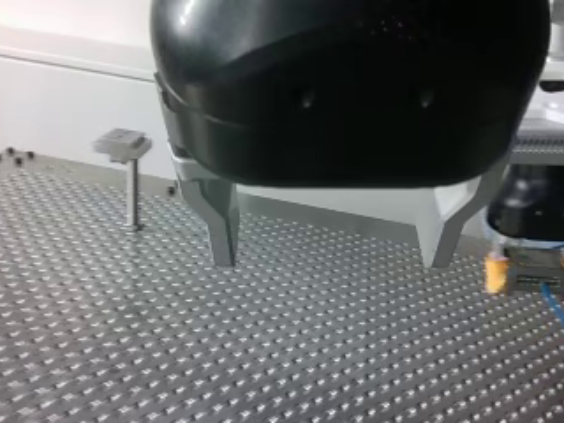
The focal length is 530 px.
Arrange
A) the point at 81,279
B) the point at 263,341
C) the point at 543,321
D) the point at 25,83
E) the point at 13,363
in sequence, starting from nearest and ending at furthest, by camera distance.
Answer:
the point at 13,363 < the point at 263,341 < the point at 81,279 < the point at 543,321 < the point at 25,83

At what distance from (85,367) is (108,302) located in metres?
0.085

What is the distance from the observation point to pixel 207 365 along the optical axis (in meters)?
0.418

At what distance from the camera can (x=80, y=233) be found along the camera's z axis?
22.88 inches

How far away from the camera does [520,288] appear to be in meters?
0.394

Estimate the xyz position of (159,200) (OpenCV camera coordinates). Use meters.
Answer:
(-0.156, -0.014, 0.684)

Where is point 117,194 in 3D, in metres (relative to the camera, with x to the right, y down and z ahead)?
(-0.208, -0.021, 0.682)

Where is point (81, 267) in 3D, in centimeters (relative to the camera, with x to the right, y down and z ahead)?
(-19.3, 5.4, 52.1)

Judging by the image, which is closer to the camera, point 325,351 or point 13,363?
point 13,363

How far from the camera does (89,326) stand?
0.441 m

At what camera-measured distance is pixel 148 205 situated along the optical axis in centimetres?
66.5

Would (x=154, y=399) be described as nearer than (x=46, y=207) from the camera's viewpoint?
Yes

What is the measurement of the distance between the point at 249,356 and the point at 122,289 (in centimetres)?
14.4

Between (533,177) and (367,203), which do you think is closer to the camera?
(533,177)

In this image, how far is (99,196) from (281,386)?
0.381 meters

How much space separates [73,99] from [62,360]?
3.067 feet

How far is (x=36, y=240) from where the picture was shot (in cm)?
55.3

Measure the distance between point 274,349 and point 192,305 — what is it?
0.091 metres

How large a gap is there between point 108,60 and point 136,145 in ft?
2.467

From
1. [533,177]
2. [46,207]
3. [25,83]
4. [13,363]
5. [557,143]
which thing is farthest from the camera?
[25,83]

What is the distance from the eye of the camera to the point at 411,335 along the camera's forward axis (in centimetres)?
48.6

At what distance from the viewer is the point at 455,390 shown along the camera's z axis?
16.96 inches

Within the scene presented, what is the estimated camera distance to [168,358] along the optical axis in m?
0.417
